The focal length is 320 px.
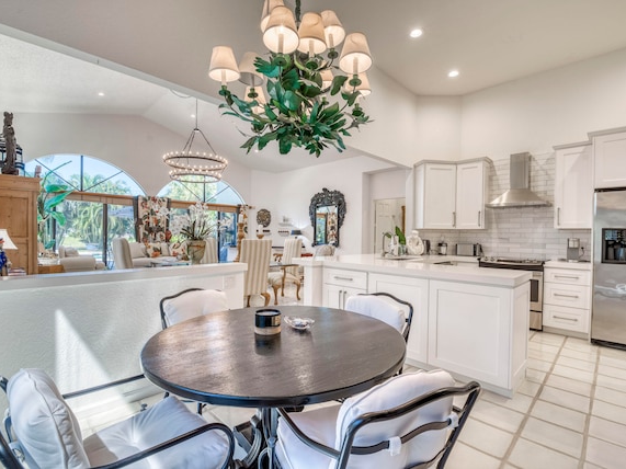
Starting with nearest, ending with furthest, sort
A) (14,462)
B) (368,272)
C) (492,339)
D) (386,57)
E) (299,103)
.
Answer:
1. (14,462)
2. (299,103)
3. (492,339)
4. (368,272)
5. (386,57)

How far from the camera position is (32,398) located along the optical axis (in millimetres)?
773

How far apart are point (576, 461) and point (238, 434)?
6.08 ft

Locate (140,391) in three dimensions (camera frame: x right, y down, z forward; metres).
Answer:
(-1.28, 1.16, 2.30)

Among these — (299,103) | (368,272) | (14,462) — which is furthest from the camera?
(368,272)

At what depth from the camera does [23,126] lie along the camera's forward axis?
21.9 ft

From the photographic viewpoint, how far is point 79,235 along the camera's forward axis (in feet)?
25.1

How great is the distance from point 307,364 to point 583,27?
4.95m

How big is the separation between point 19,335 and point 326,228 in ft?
21.5

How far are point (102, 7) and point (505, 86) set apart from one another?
5418 millimetres

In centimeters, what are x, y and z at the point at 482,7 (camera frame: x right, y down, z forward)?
(176, -236, 337)

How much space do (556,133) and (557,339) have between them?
2.85 meters

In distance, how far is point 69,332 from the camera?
196 cm

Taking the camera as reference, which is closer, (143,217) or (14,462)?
(14,462)

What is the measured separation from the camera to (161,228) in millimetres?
8524

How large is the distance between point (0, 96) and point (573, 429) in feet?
29.9

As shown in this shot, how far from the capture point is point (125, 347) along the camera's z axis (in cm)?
221

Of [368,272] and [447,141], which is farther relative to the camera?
[447,141]

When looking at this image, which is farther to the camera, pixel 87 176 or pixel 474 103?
pixel 87 176

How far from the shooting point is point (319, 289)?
3616 mm

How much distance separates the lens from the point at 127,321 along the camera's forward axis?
222 centimetres

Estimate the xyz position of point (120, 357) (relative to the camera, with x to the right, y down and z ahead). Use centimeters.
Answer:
(-136, 87, 218)

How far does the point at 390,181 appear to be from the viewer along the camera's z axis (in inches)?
275
